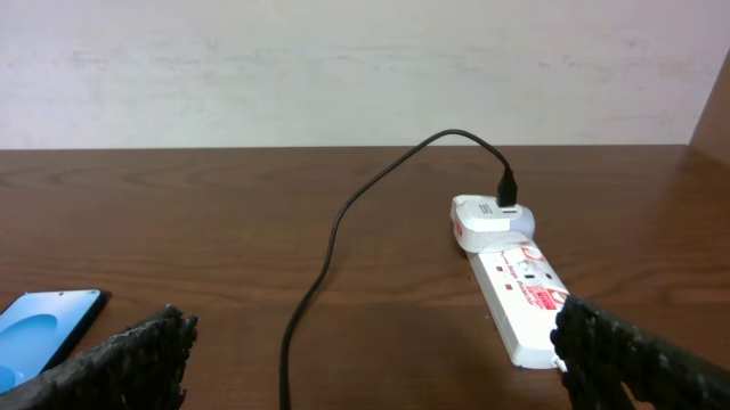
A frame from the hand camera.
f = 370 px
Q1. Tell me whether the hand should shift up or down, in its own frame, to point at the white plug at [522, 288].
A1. Down

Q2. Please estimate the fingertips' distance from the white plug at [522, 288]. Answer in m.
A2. 0.248m

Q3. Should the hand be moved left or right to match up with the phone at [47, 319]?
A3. Left

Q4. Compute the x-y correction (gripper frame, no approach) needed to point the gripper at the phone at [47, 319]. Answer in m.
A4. Left 0.257m and down 0.140m

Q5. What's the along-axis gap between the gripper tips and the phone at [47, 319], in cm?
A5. 15.9cm

